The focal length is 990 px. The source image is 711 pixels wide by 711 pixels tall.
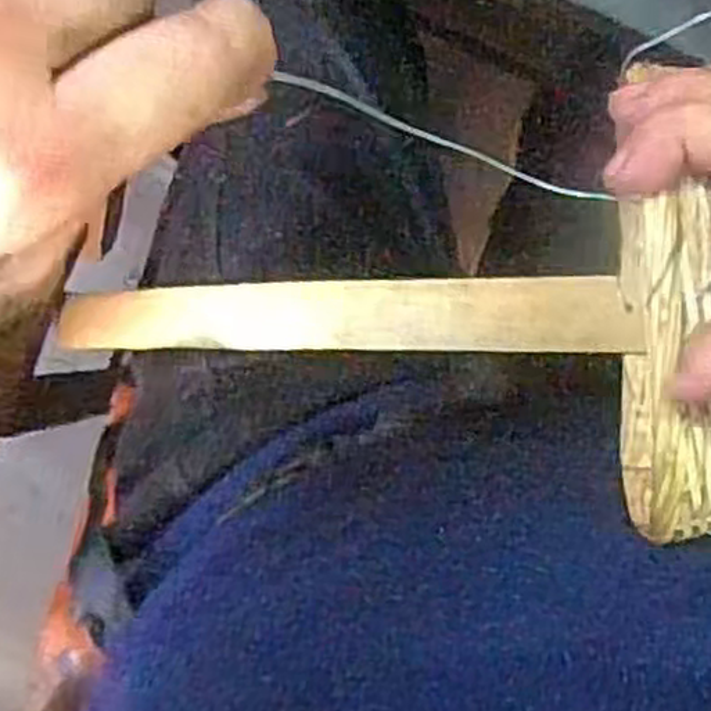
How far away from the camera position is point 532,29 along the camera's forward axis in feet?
1.255

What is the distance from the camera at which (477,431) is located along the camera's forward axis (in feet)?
1.322

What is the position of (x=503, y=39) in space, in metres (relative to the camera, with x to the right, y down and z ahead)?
(0.059, -0.127, 0.384)

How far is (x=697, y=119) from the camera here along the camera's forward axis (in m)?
0.232

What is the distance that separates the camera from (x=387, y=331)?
43.8 centimetres

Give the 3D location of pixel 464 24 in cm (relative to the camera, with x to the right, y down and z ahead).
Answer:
(4.3, -13.2, 38.2)

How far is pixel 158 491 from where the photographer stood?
0.486m

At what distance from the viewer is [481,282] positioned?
0.413 metres

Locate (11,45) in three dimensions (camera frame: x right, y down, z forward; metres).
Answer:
(-0.050, -0.046, 0.150)

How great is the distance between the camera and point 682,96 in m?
0.241

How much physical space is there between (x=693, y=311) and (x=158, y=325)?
13.94 inches

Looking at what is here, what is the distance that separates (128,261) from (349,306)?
19.6 centimetres

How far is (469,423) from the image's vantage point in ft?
1.341

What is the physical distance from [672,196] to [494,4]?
17.1cm

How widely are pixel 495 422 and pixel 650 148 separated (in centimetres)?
18.5

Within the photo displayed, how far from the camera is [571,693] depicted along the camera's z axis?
318 millimetres
